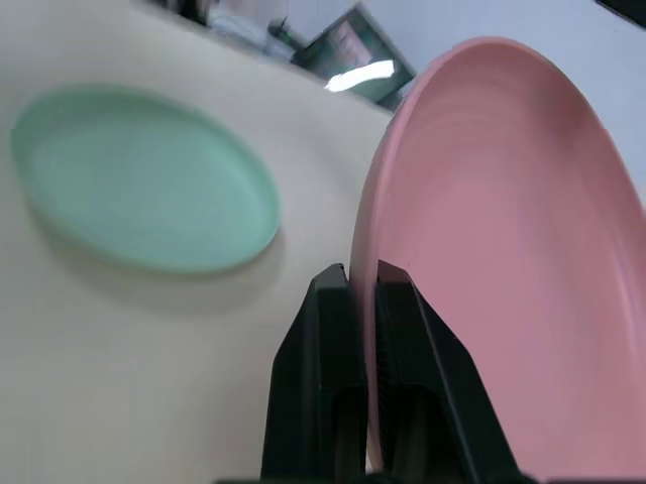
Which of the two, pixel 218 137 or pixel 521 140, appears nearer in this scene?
pixel 521 140

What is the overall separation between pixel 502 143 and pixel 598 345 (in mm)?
107

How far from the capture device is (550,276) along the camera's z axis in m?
0.18

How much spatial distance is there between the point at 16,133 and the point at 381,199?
26.6 centimetres

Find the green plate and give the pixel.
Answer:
[142, 182]

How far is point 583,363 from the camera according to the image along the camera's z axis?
0.18 metres

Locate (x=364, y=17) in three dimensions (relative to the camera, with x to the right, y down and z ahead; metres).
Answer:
(0.111, -0.535, 0.939)

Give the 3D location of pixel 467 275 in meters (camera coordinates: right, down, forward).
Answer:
(0.055, 0.012, 0.145)

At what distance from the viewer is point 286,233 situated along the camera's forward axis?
35.0 centimetres

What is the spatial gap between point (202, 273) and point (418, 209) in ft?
0.59

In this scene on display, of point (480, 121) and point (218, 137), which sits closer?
point (480, 121)

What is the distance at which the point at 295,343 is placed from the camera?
7.0cm

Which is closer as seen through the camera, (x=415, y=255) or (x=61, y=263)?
(x=415, y=255)

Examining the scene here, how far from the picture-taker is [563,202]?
0.620ft

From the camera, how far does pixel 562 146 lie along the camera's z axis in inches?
7.24

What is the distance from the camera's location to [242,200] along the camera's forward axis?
340mm

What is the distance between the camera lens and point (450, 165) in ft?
0.49
